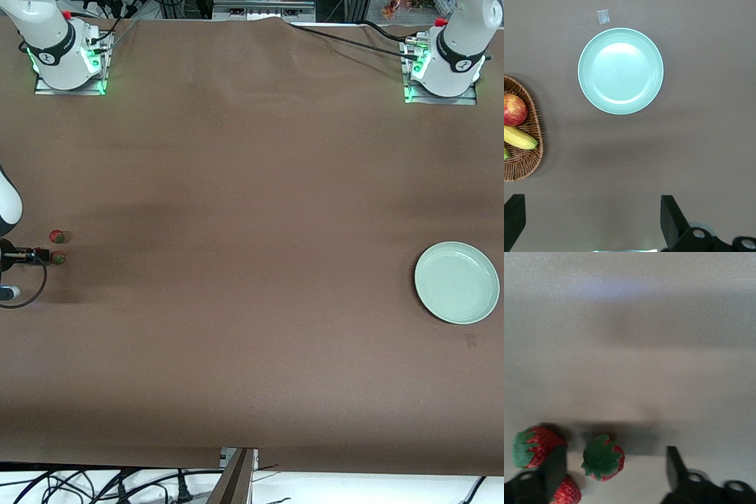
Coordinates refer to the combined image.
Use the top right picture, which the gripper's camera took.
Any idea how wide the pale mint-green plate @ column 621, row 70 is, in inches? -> 7.8
